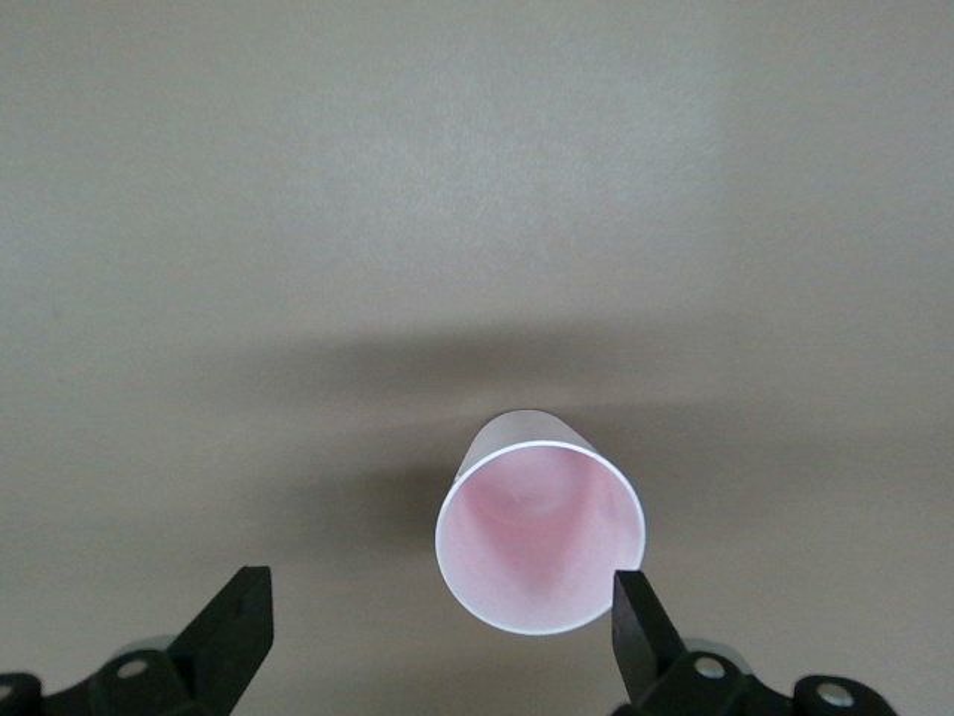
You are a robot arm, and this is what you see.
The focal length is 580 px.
side-to-side offset of the pink cup from fingertips
Round it. Use a full sentence. -> The left-right offset of the pink cup with respect to the end effector is 4 centimetres right.
Looking down the gripper's axis, how far ahead of the tips is the pink cup? Round it. Use a full sentence. -> Along the gripper's pointing direction, the pink cup lies ahead of the fingertips by 12 centimetres.
